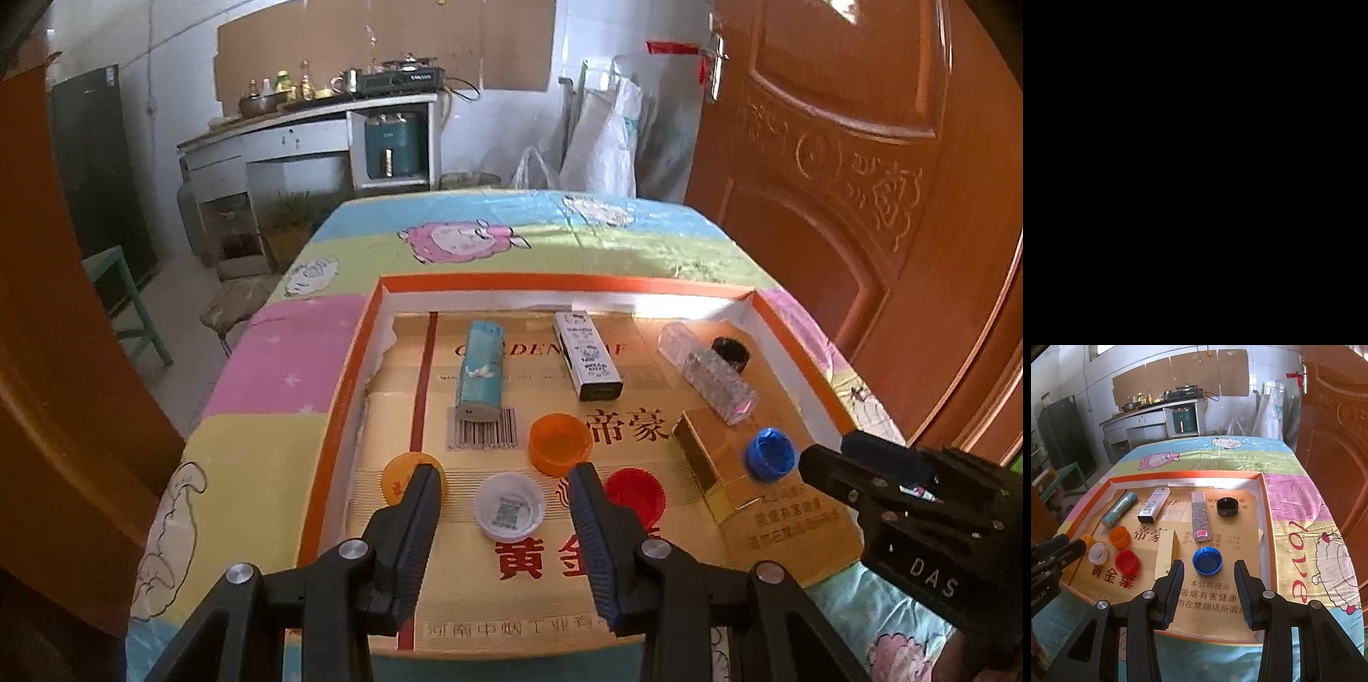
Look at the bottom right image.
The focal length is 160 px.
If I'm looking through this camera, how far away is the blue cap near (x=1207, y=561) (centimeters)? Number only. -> 16.1
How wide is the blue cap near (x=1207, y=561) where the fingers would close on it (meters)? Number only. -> 0.030
